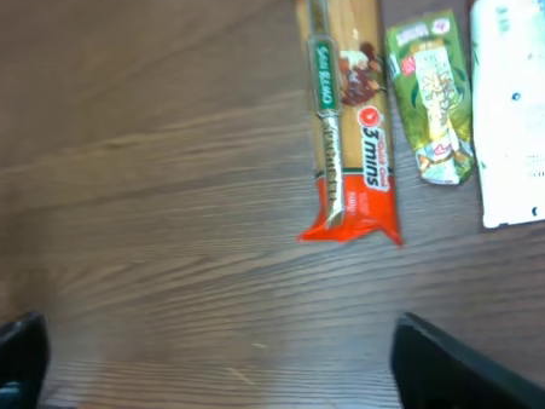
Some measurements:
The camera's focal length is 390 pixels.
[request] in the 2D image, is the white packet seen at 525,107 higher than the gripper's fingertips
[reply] yes
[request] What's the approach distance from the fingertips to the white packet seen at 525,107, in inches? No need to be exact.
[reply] 9 inches
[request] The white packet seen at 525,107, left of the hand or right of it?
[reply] right
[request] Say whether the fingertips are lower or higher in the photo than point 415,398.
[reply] higher
